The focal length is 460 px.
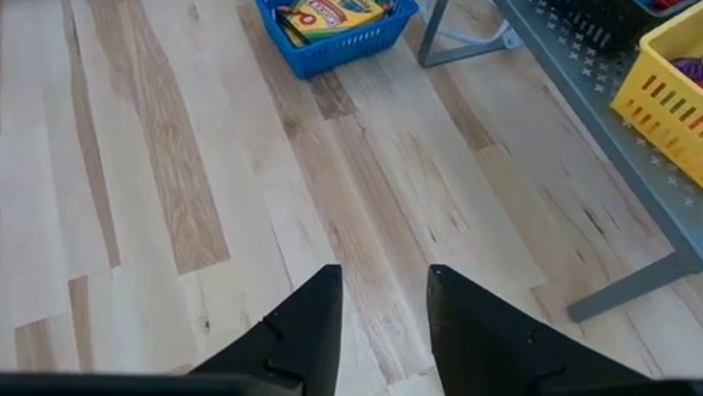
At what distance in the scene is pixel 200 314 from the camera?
37.8 centimetres

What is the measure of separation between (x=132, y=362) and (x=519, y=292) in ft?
1.10

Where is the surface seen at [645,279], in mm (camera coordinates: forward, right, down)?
(322, 206, 57)

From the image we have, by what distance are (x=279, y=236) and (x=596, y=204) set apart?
320 mm

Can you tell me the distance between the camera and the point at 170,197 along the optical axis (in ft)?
1.40

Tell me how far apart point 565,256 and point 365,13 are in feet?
1.07

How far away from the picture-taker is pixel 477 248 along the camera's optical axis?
17.05 inches

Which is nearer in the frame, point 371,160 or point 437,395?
point 437,395

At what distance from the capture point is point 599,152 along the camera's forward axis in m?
0.50

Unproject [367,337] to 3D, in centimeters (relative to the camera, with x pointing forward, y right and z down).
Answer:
(38.4, 1.3, 11.7)

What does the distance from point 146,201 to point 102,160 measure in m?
0.07

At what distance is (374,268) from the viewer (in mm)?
413

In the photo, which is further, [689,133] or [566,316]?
[566,316]

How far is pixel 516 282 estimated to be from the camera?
421 millimetres

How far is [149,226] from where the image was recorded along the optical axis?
0.41m

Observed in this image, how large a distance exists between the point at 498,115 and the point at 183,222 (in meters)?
0.35

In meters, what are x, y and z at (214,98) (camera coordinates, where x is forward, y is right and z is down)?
(0.483, -0.145, -0.105)

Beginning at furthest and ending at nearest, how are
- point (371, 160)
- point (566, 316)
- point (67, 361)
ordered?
point (371, 160) > point (566, 316) > point (67, 361)

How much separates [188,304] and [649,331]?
0.41m

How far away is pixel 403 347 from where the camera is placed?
15.12 inches

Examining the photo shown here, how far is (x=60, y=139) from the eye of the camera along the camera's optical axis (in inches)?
17.39

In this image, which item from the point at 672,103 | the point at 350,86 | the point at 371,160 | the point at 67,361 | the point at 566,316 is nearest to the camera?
the point at 672,103

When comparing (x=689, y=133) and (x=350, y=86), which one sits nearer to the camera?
(x=689, y=133)
